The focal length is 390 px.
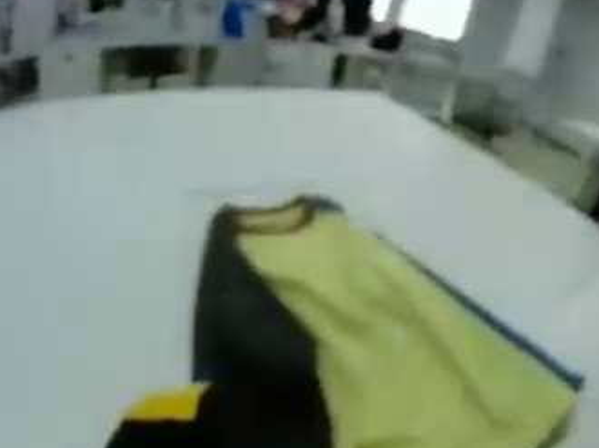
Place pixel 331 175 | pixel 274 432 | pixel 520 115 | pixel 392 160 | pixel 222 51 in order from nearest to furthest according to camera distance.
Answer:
pixel 274 432 < pixel 331 175 < pixel 392 160 < pixel 222 51 < pixel 520 115

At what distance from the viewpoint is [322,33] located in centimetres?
260.5

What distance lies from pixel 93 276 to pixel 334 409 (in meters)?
0.297

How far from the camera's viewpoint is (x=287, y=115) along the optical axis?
3.082 feet

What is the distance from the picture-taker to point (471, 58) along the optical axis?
399.1 cm

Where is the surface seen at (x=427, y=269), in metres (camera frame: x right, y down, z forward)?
(0.159, 0.057, 0.464)

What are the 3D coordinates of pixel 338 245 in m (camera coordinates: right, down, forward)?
(0.048, 0.027, 0.480)

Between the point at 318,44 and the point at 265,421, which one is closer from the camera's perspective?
the point at 265,421

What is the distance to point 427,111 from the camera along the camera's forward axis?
8.050ft

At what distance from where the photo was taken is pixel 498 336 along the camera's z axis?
1.137ft

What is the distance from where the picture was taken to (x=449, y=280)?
0.448 meters

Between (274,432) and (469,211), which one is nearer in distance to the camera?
(274,432)

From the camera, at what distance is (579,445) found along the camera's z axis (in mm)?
240

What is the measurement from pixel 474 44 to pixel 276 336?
15.368 ft

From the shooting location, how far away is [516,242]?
21.37 inches

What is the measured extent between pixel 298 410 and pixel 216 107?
2.660 ft

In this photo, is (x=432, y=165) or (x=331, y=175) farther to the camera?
(x=432, y=165)

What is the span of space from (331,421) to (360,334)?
0.118 metres

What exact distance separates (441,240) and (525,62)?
435.7 centimetres

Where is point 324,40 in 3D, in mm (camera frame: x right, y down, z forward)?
(103, -1273, 2506)

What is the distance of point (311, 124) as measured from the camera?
2.955ft

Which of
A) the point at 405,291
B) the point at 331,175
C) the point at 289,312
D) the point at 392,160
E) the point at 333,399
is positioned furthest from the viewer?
the point at 392,160

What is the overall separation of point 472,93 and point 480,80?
141 millimetres
